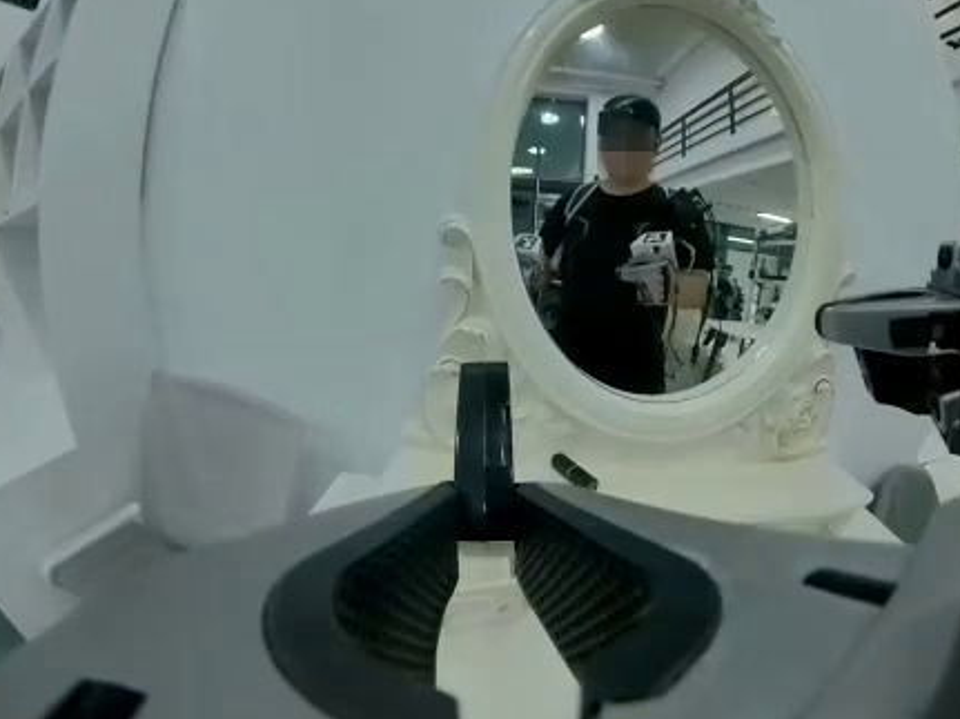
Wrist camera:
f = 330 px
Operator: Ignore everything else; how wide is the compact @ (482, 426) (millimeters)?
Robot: Approx. 19 mm
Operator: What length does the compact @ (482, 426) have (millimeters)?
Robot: Approx. 64 mm
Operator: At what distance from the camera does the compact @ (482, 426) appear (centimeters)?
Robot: Approx. 11.7 cm
